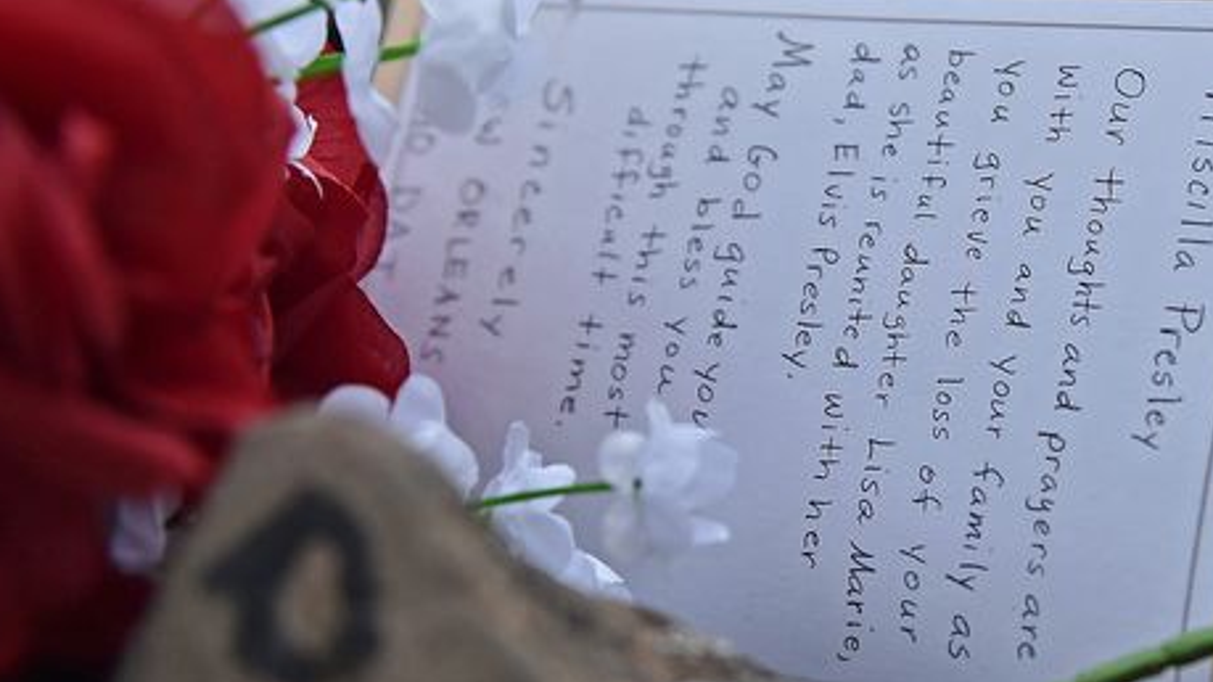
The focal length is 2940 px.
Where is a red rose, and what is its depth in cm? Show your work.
Position in the image: (329, 260)
Edge pixels: (329, 77), (329, 389)
Size in pixels = 389 − 77 = 312 px
Actual size ≈ 5.0 cm
Distance = focal length × actual size / size in pixels = 2940 × 5.0 / 312 = 47.1 cm
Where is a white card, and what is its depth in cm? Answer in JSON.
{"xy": [894, 310], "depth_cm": 51.9}
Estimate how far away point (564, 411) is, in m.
0.545
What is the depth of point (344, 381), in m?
0.473
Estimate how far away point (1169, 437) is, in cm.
49.0
